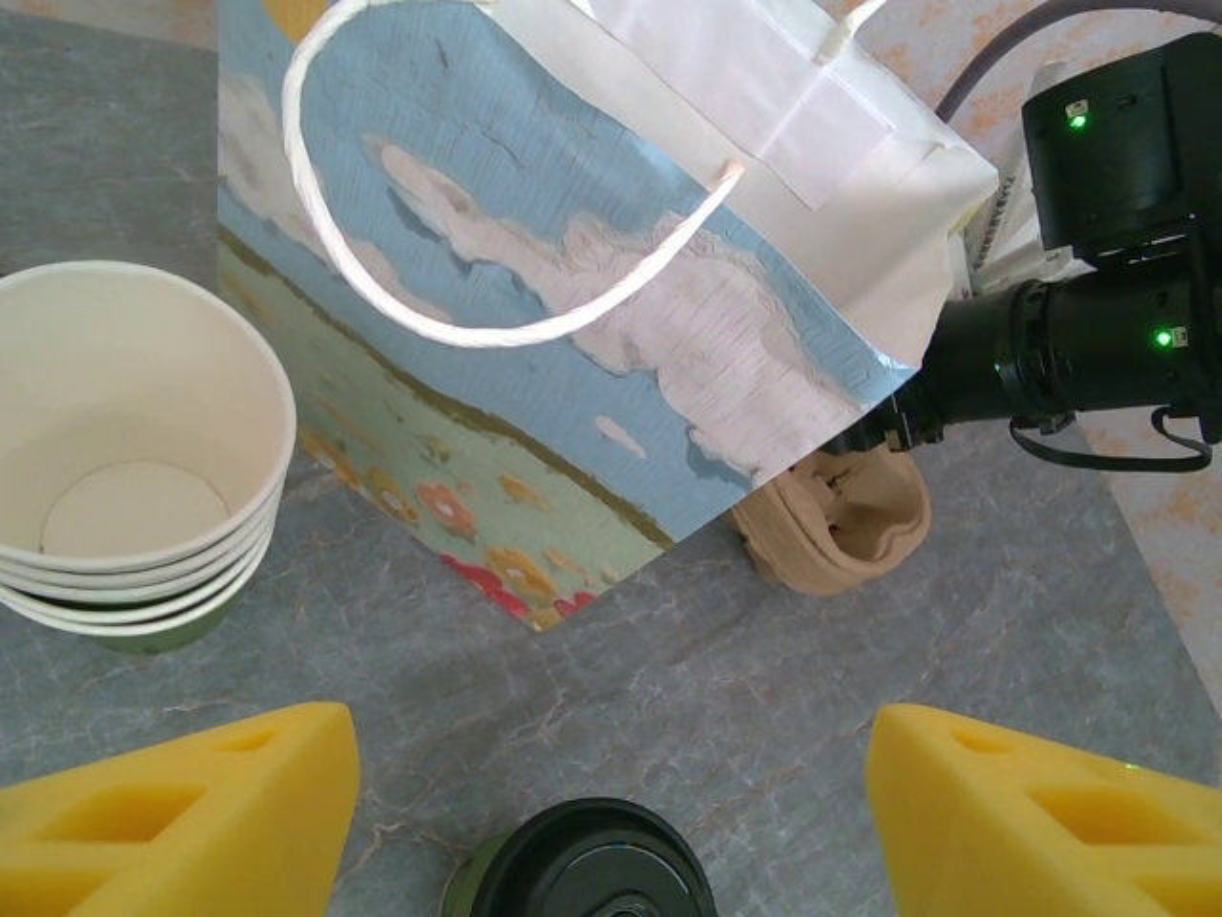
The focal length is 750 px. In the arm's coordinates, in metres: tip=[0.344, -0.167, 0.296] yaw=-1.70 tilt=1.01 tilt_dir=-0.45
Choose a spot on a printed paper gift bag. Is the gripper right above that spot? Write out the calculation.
Printed paper gift bag: at (506, 148)
Where the gripper would land: (324, 817)
Gap right in the image ~ -0.009 m (measured in the arm's xy plane; from this camera angle, the point appears right of the landing spot)
Gap up in the image ~ 0.144 m
Image right, in the arm's axes = (cos(yaw), sin(yaw)) = (cos(-1.70), sin(-1.70)) = (-0.129, -0.992)
Image up, in the arm's axes = (-sin(yaw), cos(yaw)) = (0.992, -0.129)
Move = gap right * image right + gap up * image up = -0.009 * (-0.129, -0.992) + 0.144 * (0.992, -0.129) = (0.144, -0.010) m
Goal = tip + move = (0.344, -0.167) + (0.144, -0.010) = (0.488, -0.177) m
Distance to move = sqrt(0.144**2 + (-0.010)**2) = 0.144 m
Lined up (within 0.02 m)? 0.144 >= 0.02, so no
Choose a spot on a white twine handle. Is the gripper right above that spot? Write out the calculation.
White twine handle: at (312, 46)
Where the gripper would land: (324, 817)
Gap right in the image ~ -0.054 m
Gap up in the image ~ 0.111 m
Image right, in the arm's axes = (cos(yaw), sin(yaw)) = (cos(-1.70), sin(-1.70)) = (-0.129, -0.992)
Image up, in the arm's axes = (-sin(yaw), cos(yaw)) = (0.992, -0.129)
Move = gap right * image right + gap up * image up = -0.054 * (-0.129, -0.992) + 0.111 * (0.992, -0.129) = (0.117, 0.039) m
Goal = tip + move = (0.344, -0.167) + (0.117, 0.039) = (0.461, -0.128) m
Distance to move = sqrt(0.117**2 + 0.039**2) = 0.123 m
Lined up (within 0.02 m)? 0.123 >= 0.02, so no
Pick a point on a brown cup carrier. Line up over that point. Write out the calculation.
Brown cup carrier: at (808, 520)
Where the gripper would land: (324, 817)
Gap right in the image ~ 0.211 m
Gap up in the image ~ 0.142 m
Image right, in the arm's axes = (cos(yaw), sin(yaw)) = (cos(-1.70), sin(-1.70)) = (-0.129, -0.992)
Image up, in the arm's axes = (-sin(yaw), cos(yaw)) = (0.992, -0.129)
Move = gap right * image right + gap up * image up = 0.211 * (-0.129, -0.992) + 0.142 * (0.992, -0.129) = (0.114, -0.228) m
Goal = tip + move = (0.344, -0.167) + (0.114, -0.228) = (0.458, -0.395) m
Distance to move = sqrt(0.114**2 + (-0.228)**2) = 0.255 m
Lined up before moving (within 0.02 m)? 0.255 >= 0.02, so no
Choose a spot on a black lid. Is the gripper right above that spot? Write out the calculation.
Black lid: at (592, 858)
Where the gripper would land: (324, 817)
Gap right in the image ~ 0.072 m
Gap up in the image ~ -0.015 m
Image right, in the arm's axes = (cos(yaw), sin(yaw)) = (cos(-1.70), sin(-1.70)) = (-0.129, -0.992)
Image up, in the arm's axes = (-sin(yaw), cos(yaw)) = (0.992, -0.129)
Move = gap right * image right + gap up * image up = 0.072 * (-0.129, -0.992) + (-0.015) * (0.992, -0.129) = (-0.024, -0.069) m
Goal = tip + move = (0.344, -0.167) + (-0.024, -0.069) = (0.320, -0.236) m
Distance to move = sqrt((-0.024)**2 + (-0.069)**2) = 0.073 m
Lined up (within 0.02 m)? 0.073 >= 0.02, so no
